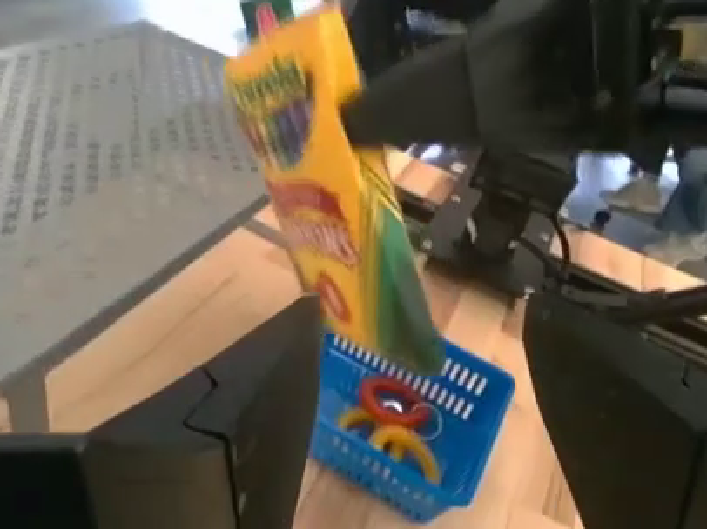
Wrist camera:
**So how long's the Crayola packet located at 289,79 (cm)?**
9.2 centimetres

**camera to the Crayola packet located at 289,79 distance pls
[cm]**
14.8 centimetres

